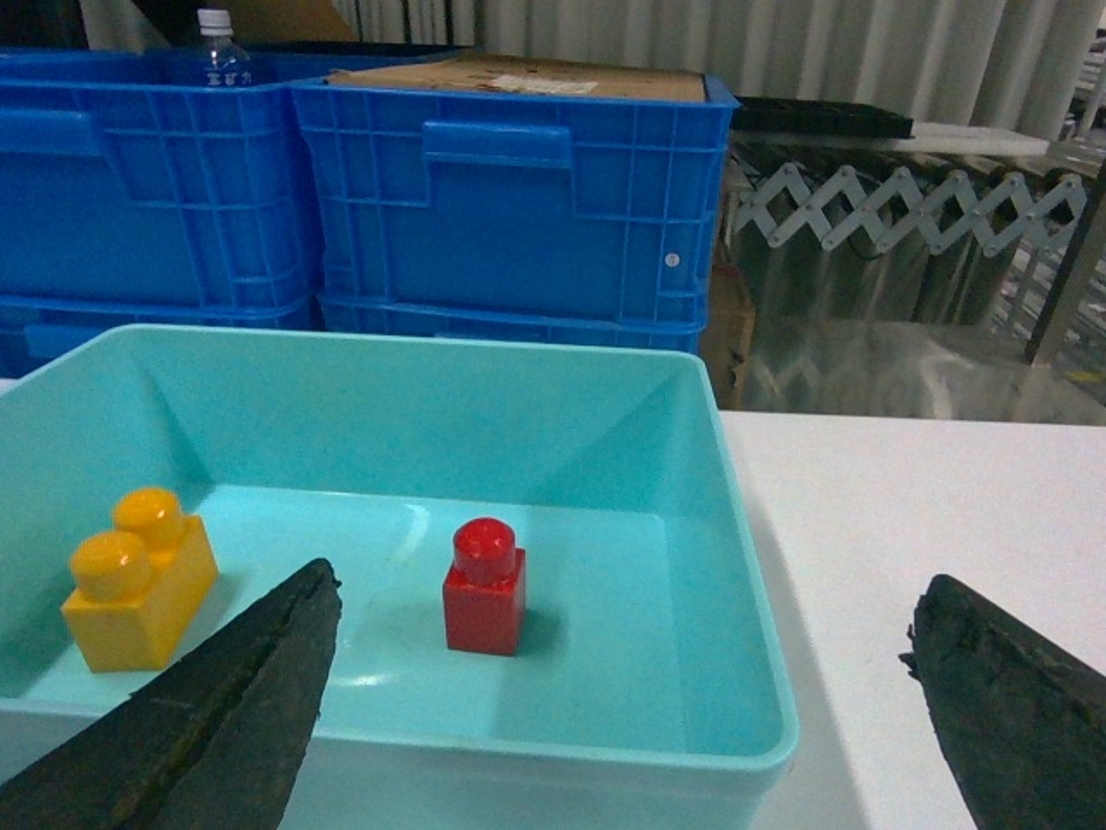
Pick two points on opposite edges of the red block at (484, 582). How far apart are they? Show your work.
True size ≈ 6.0 cm
Opposite edges: (482, 652), (486, 517)
Size in pixels = √((486 − 482)² + (652 − 517)²) = 135 px
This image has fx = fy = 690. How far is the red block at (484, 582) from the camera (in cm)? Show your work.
Depth = focal length × true size / size in pixels = 690 × 6.0 / 135 = 30.7 cm
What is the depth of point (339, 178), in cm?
51.4
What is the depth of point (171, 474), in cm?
40.3
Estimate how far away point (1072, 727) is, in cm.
7.3
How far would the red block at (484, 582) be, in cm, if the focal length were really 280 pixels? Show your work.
Depth = focal length × true size / size in pixels = 280 × 6.0 / 135 = 12.4 cm
